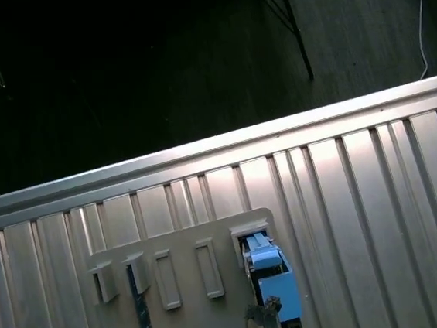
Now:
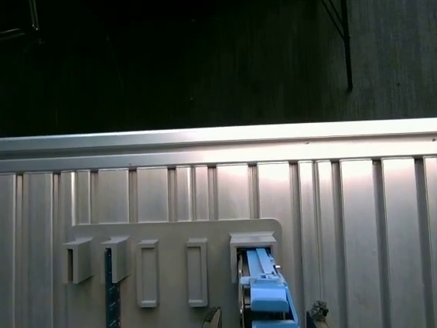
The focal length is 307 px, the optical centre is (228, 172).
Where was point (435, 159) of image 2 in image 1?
[385, 126]
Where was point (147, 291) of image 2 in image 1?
[169, 294]
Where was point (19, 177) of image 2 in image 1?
[33, 224]
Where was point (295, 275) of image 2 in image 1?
[292, 251]
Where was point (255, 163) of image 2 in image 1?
[237, 164]
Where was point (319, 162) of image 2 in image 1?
[291, 151]
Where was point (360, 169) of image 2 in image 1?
[326, 148]
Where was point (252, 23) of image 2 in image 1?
[207, 37]
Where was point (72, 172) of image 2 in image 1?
[80, 209]
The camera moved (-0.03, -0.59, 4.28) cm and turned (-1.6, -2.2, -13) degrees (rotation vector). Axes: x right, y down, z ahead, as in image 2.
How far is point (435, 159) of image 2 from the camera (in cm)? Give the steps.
Same point in image 1: (385, 126)
Lens distortion: small
Without the rotation = (385, 126) rotated by (1.6, 2.2, 13) degrees = (408, 155)
Parallax in x = 408 − 435 = -27 px
Pixels from centre = 408 − 228 = 180 px
Depth = (focal length × move right − pixels from centre × move ahead) ÷ parallax = (307 × (-0.03) − 180 × 4.28) ÷ (-27) = (-9.21 − 770.4) ÷ (-27) = -779.61 ÷ (-27) = 28.9 cm
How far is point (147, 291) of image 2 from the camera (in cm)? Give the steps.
Same point in image 1: (169, 294)
Lens distortion: small
Without the rotation = (169, 294) rotated by (1.6, 2.2, 13) degrees = (157, 269)
Parallax in y = 269 − 291 = -22 px
Pixels from centre = 269 − 172 = 97 px
Depth = (focal length × move down − pixels from centre × move ahead) ÷ parallax = (307 × (-0.59) − 97 × 4.28) ÷ (-22) = (-181.13 − 415.16) ÷ (-22) = -596.29 ÷ (-22) = 27.1 cm
